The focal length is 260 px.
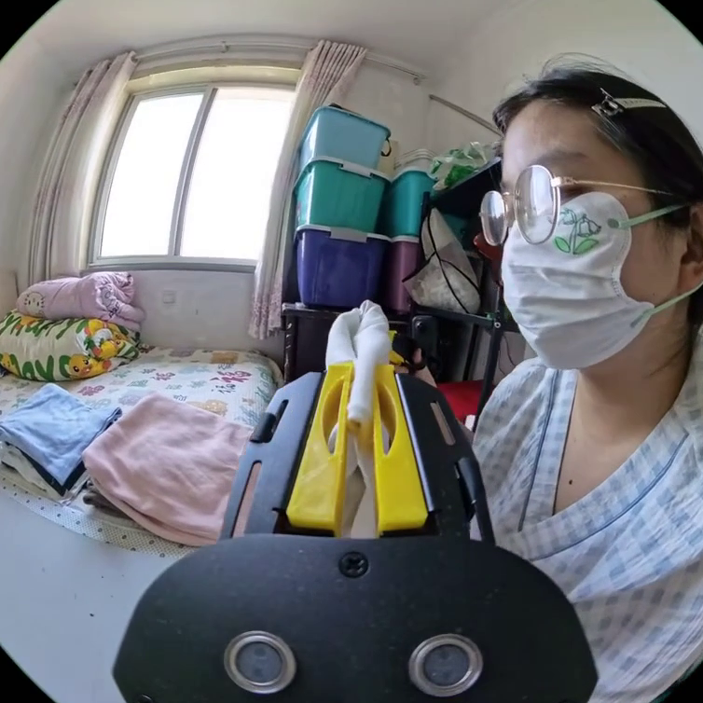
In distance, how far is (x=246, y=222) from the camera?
1.690m

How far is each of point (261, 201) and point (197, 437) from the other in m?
1.738

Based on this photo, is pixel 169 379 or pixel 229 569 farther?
pixel 169 379

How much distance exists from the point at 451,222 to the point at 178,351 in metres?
1.786

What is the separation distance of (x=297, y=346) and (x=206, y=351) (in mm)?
855

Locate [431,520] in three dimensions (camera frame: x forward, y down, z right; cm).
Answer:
(5.9, 4.5, 2.1)

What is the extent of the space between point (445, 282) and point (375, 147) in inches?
31.88

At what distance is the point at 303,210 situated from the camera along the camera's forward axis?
3.832 ft

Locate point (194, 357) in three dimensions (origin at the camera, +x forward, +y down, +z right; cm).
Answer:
(148.6, 3.2, -99.4)

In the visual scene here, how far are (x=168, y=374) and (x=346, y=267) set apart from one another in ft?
3.485

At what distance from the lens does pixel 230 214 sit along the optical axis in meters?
1.650

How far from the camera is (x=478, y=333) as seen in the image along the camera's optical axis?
1203 mm

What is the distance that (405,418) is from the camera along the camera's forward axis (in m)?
0.091

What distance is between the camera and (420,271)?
1.026m

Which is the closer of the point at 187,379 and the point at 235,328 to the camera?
the point at 187,379

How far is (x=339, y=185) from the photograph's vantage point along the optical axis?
3.474 ft

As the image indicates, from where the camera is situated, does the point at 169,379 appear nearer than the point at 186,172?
Yes

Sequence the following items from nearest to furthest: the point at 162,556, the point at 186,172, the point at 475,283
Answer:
the point at 162,556 → the point at 475,283 → the point at 186,172

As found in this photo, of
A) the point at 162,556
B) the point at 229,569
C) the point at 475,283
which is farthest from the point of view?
the point at 475,283

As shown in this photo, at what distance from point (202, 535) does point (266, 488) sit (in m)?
0.493

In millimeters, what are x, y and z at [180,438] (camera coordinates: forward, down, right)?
(522, 201, -407)

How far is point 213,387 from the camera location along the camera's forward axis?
111.4cm

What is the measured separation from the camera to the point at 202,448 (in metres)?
0.525
